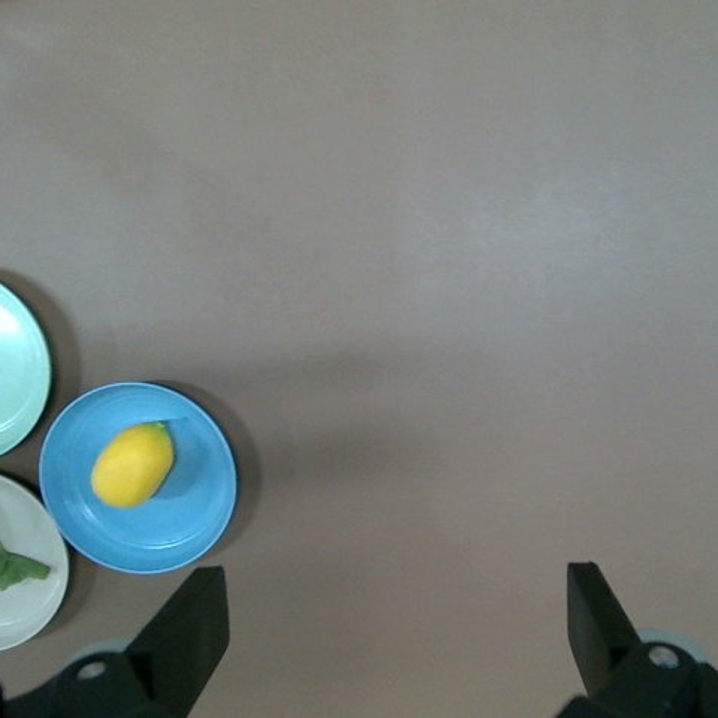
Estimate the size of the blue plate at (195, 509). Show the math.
True size: about 20.0 cm
Edge pixels: (39, 477), (237, 477)
Size in pixels = 237 - 39 = 198 px
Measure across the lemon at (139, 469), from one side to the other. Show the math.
True size: about 6.1 cm
Edge pixels: (111, 441), (158, 488)
Size in pixels = sqrt((158 - 111)^2 + (488 - 441)^2) = 66 px
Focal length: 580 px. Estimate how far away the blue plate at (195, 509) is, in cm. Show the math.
Depth = focal length * true size / size in pixels = 580 * 20.0 / 198 = 58.6 cm
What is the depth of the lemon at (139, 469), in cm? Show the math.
Depth = focal length * true size / size in pixels = 580 * 6.1 / 66 = 53.6 cm
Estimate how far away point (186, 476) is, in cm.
58.5
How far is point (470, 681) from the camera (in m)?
0.616
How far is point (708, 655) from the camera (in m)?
0.606
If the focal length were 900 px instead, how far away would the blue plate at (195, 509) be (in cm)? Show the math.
Depth = focal length * true size / size in pixels = 900 * 20.0 / 198 = 90.9 cm
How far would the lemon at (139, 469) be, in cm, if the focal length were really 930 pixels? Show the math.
Depth = focal length * true size / size in pixels = 930 * 6.1 / 66 = 86.0 cm
